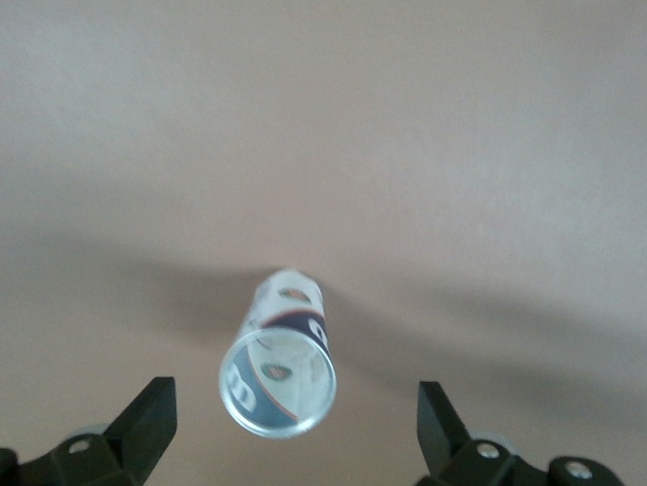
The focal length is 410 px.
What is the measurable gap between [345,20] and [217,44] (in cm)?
13.6

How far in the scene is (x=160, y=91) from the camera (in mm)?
434

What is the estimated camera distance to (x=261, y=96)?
43.9 centimetres

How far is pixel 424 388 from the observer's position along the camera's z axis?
5.52 inches

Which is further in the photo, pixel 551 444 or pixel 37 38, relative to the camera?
pixel 551 444

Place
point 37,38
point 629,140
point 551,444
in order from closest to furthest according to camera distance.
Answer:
point 37,38 < point 629,140 < point 551,444

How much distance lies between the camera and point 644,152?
463mm

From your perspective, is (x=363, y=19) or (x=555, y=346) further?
(x=555, y=346)

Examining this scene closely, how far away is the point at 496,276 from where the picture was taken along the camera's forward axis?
0.475 m

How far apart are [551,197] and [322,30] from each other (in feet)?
1.027

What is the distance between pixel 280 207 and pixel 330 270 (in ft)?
0.294

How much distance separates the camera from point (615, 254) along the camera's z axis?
1.567 feet

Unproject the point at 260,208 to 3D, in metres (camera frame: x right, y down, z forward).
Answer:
(-0.070, -0.038, 0.454)

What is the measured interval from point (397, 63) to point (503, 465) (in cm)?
42.2

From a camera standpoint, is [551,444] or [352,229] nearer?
[352,229]

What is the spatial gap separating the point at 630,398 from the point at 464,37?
477mm

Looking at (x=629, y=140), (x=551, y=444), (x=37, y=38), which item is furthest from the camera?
(x=551, y=444)

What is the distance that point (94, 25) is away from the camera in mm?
422

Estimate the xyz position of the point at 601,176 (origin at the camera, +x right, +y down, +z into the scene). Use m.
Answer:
(0.317, -0.075, 0.465)

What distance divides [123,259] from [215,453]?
257 millimetres

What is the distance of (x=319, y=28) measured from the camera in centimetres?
43.2

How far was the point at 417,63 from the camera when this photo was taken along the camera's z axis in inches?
17.35

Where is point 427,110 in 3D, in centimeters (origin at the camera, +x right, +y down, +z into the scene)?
(11.3, -14.3, 44.8)
